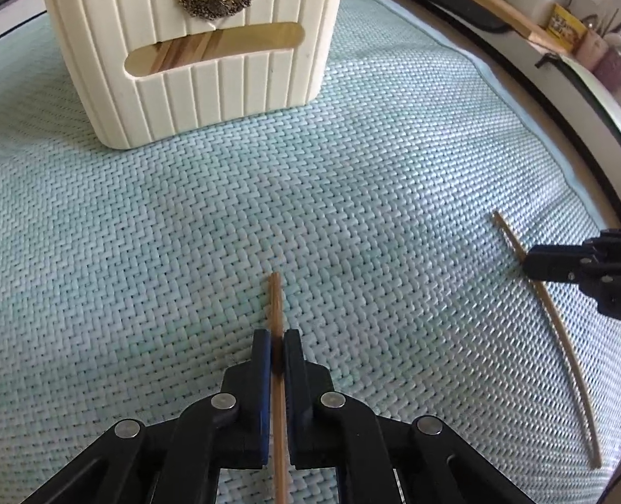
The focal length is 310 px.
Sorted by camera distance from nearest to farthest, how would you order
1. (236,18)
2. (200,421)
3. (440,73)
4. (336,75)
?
(200,421) < (236,18) < (336,75) < (440,73)

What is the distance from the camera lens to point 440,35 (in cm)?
34.3

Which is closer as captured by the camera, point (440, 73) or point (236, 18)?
point (236, 18)

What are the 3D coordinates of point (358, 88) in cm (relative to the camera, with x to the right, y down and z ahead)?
(4.2, -13.3, 22.9)

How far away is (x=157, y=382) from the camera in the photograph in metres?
0.115

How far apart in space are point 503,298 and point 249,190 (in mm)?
165

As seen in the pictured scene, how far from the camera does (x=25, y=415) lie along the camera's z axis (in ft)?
0.293

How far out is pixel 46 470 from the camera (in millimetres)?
80

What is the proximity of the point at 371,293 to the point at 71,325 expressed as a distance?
0.492ft

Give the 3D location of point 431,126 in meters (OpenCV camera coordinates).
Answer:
(0.099, -0.100, 0.223)

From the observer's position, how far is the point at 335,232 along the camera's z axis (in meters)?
0.161

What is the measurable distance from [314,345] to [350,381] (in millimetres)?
23

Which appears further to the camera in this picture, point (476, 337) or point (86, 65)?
point (476, 337)

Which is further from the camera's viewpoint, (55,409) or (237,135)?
(237,135)

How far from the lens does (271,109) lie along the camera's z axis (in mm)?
192

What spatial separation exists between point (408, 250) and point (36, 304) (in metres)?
0.204

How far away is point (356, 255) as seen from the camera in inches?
6.23

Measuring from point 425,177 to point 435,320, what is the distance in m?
0.095

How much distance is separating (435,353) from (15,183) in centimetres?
28.4

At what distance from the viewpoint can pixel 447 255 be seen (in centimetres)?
17.1

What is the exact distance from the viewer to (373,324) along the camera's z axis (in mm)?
144

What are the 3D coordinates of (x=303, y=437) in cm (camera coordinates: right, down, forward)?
(-0.1, 4.5, 6.7)

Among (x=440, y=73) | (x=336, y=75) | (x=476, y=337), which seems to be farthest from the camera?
(x=440, y=73)
